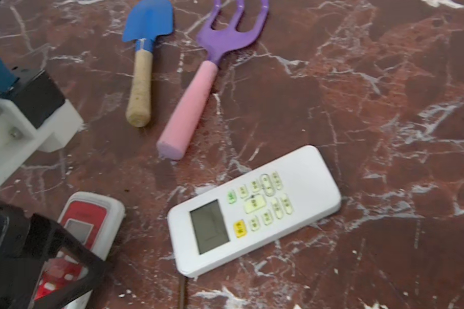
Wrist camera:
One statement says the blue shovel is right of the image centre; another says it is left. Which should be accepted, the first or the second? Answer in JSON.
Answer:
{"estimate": "the second"}
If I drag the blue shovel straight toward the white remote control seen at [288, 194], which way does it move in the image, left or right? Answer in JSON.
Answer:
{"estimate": "right"}
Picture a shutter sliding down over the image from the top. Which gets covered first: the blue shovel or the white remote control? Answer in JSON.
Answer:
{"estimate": "the blue shovel"}
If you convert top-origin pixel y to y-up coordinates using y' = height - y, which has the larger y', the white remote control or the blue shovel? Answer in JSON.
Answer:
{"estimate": "the blue shovel"}
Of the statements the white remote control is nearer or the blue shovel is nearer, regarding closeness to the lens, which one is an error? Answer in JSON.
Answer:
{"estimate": "the blue shovel is nearer"}
